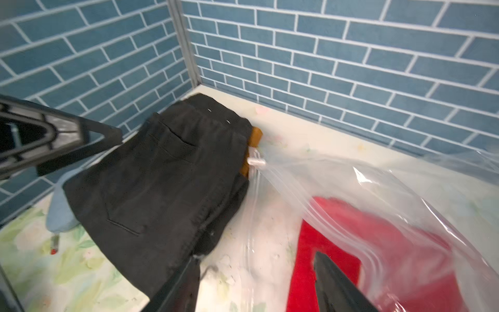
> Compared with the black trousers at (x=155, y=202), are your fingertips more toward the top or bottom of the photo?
bottom
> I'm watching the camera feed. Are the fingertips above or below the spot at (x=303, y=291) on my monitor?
above
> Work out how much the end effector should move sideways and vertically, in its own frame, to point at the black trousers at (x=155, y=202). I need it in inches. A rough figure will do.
left: 6 in and down: 3 in
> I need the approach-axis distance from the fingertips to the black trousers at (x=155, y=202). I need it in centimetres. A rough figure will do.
about 15 cm
